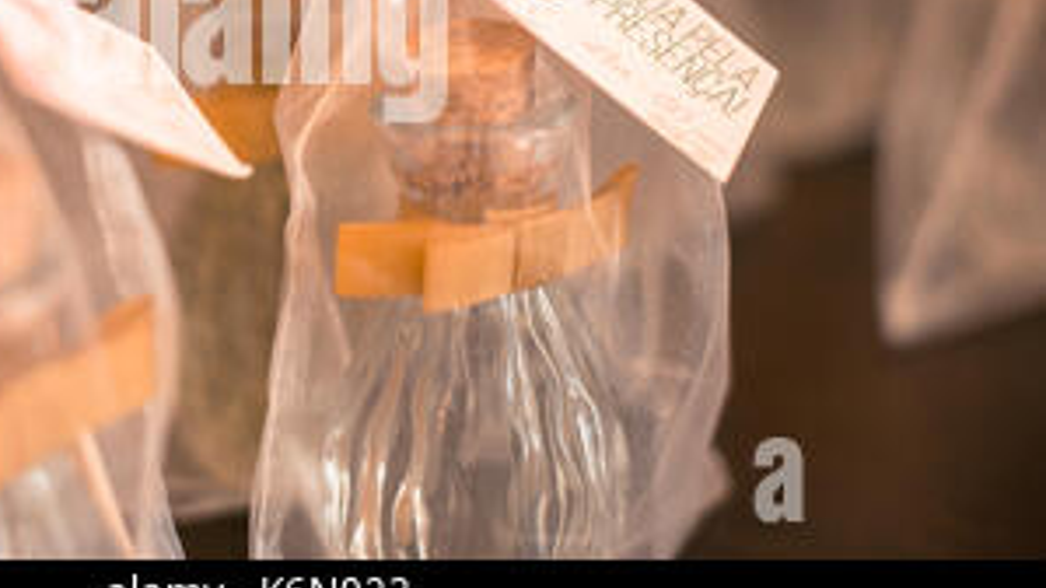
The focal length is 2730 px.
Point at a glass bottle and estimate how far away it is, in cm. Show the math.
Location: (491, 365)
Opposite edges: (470, 554), (498, 22)
Apparent span = √((498 - 470)² + (554 - 22)²) = 533 px
True span ≈ 8.4 cm
Depth = focal length × true span / apparent span = 2730 × 8.4 / 533 = 43.0 cm
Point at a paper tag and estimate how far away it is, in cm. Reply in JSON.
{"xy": [624, 29], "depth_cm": 41.6}
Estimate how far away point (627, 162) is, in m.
0.441
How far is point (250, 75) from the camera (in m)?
0.460
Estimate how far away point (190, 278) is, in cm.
48.4
